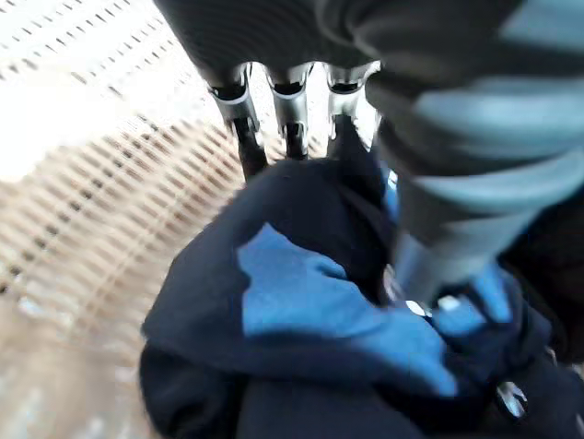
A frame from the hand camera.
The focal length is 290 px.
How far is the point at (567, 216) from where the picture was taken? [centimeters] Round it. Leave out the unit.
14

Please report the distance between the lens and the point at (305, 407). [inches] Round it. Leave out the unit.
3

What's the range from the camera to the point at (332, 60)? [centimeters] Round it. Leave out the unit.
7

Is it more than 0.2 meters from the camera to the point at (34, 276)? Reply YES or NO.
NO

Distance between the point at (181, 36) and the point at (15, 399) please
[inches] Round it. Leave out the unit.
5

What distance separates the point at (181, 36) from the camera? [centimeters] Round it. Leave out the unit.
7

